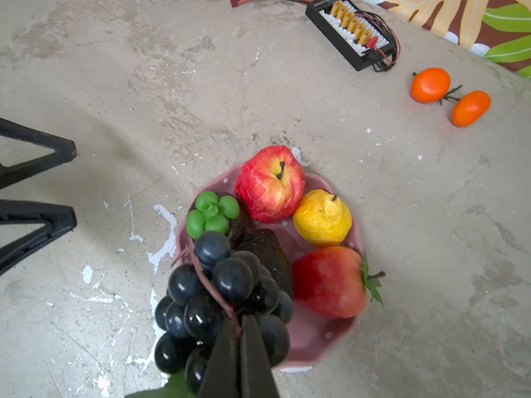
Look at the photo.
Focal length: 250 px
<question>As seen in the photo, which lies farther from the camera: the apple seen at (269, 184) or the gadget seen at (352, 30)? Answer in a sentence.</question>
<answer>The more distant is the gadget.</answer>
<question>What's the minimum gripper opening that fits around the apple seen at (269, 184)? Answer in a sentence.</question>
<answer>It's about 63 millimetres across.</answer>
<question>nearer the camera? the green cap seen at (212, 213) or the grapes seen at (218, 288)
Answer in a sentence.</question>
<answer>It's the grapes.</answer>
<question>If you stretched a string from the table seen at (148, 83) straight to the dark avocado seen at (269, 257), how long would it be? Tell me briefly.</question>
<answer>approx 290 millimetres</answer>
